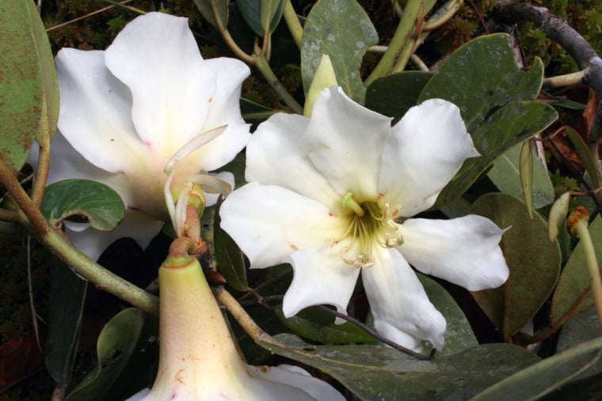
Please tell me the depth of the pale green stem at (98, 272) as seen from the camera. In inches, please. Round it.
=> The camera is 16 inches from the pale green stem at (98, 272).
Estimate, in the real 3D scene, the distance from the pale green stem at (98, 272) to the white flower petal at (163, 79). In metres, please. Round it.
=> The distance is about 0.10 metres.
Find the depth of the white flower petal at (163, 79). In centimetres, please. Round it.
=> I'd estimate 43 centimetres.
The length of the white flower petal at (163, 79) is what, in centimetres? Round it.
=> It's about 7 centimetres long.
